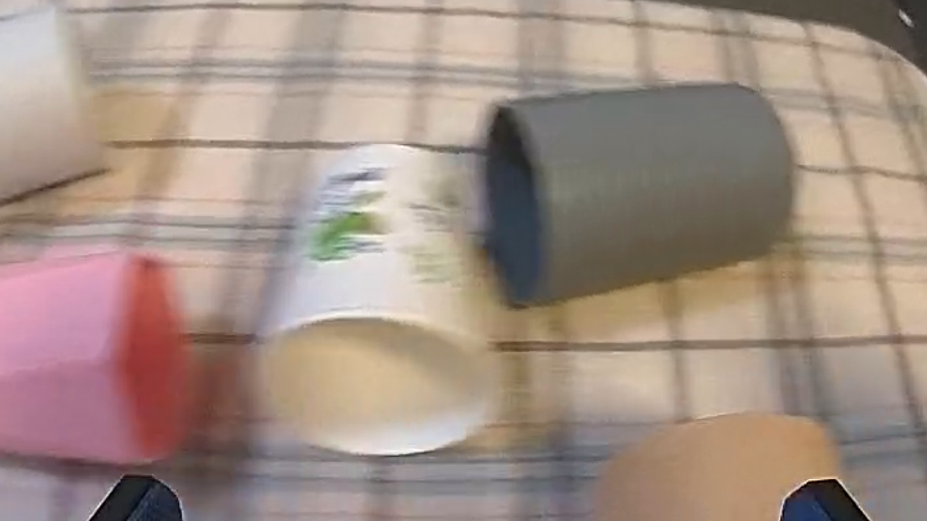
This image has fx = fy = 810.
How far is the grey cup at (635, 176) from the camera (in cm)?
27.7
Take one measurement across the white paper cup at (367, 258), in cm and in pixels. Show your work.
True span ≈ 10.0 cm
Edges: (357, 148), (385, 456)
Span in the image = √((385 − 357)² + (456 − 148)²) = 309 px
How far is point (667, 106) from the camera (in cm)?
26.7
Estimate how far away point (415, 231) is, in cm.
23.5
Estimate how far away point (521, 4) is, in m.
0.40
